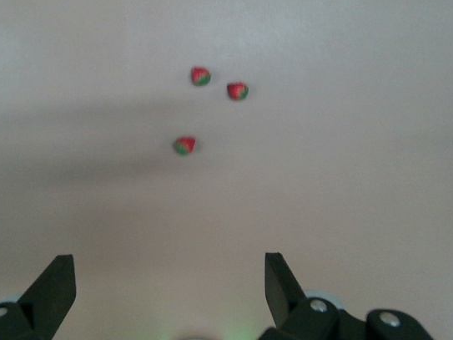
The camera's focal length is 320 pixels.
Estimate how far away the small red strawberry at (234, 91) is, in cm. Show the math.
Real size ≈ 3.6 cm
Opposite edges: (227, 91), (248, 91)
Apparent size = 248 - 227 = 21 px
Depth = focal length · real size / apparent size = 320 · 3.6 / 21 = 54.9 cm
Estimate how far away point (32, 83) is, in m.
0.574
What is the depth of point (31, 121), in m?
0.591
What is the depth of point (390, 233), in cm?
62.6
